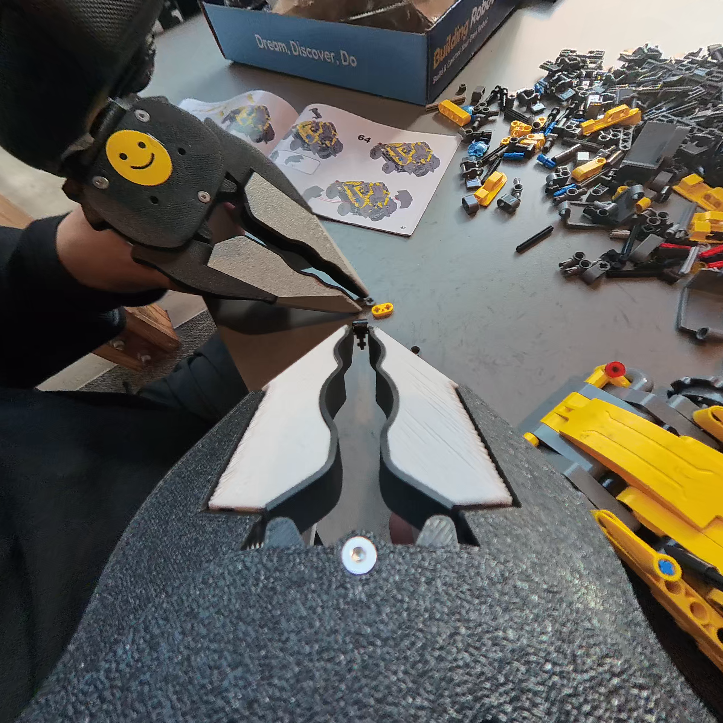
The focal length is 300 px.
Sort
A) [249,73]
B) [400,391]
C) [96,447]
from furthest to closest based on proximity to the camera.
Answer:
[249,73] → [96,447] → [400,391]

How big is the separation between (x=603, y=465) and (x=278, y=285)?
0.607 feet

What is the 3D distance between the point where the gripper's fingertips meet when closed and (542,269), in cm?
15.0

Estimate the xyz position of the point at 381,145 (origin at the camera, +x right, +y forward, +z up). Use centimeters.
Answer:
(1.9, 29.3, 20.8)

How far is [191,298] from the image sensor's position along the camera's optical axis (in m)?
1.18

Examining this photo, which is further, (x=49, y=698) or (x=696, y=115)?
(x=696, y=115)

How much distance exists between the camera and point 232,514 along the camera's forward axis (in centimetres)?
6.2

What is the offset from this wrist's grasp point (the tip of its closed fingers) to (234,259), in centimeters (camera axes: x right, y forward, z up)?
(-7.1, 1.8, 4.3)

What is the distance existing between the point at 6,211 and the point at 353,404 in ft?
3.41

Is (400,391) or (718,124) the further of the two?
(718,124)

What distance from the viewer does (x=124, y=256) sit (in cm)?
18.3

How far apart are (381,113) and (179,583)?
1.320 feet

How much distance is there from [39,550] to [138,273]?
0.501 feet

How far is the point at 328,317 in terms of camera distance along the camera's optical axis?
0.23m

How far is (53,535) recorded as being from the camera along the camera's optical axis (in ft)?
0.47

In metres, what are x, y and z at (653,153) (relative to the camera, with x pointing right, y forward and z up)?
(0.219, 0.228, 0.156)

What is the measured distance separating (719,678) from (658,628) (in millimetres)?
29

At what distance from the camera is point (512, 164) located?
0.848 ft

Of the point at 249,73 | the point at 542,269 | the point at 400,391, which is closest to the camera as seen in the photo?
the point at 400,391

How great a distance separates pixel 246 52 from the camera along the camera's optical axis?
1.261ft

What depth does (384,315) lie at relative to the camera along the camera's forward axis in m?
0.22

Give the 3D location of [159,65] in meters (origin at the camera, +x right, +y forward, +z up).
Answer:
(-0.302, 0.453, 0.442)

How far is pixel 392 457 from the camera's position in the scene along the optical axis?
0.07 metres

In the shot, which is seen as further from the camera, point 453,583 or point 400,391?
point 400,391

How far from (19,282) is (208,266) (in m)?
0.14

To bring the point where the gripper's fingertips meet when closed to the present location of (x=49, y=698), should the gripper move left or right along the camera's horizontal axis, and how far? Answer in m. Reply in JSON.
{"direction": "left", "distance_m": 0.041}

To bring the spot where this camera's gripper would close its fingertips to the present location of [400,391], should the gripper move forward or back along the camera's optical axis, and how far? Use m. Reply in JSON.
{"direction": "back", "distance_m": 0.058}
